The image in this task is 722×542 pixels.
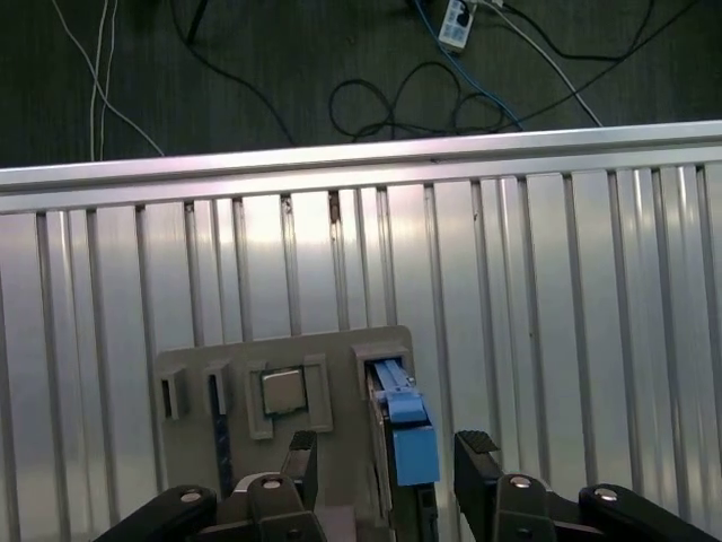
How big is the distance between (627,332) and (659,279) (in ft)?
0.176

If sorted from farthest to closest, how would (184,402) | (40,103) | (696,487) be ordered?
1. (40,103)
2. (696,487)
3. (184,402)

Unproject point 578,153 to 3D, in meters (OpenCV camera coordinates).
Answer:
(0.191, -0.107, 0.386)

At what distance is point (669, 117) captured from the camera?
126.2cm

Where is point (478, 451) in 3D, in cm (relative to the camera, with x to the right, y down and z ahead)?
(3.7, 5.3, 13.5)

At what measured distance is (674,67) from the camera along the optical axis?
4.152 feet

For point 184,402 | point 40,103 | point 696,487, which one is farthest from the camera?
point 40,103

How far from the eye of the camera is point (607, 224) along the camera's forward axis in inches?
15.03

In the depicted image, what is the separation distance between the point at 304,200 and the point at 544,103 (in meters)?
1.122

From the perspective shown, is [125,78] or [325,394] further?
[125,78]

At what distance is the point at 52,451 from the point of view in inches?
14.20

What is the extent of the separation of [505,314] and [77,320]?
356 millimetres

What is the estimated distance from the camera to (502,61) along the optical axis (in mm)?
1239

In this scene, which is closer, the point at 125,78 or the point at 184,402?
the point at 184,402

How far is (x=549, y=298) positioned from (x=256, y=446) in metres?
0.272

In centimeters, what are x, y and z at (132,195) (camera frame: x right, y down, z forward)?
(-18.6, -6.6, 36.7)

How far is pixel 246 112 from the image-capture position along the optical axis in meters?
1.204

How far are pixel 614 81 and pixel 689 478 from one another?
1.219 m

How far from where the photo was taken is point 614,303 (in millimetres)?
381

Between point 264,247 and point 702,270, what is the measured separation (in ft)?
1.238

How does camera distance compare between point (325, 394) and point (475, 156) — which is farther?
point (475, 156)

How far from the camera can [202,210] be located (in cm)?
36.9

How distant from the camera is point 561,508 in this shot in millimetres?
108
